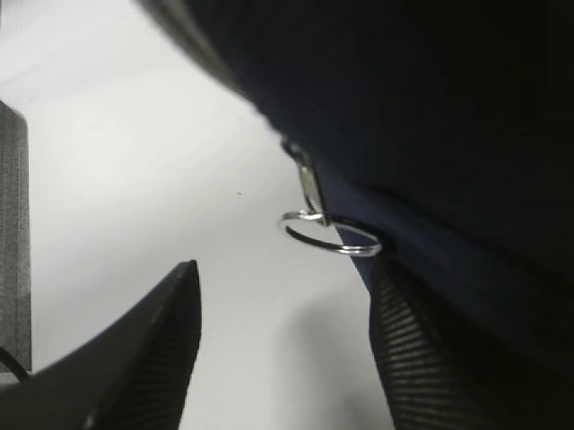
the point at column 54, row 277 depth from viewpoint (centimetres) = 21
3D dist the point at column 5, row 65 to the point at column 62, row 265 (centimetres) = 21
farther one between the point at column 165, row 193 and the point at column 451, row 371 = point at column 165, row 193
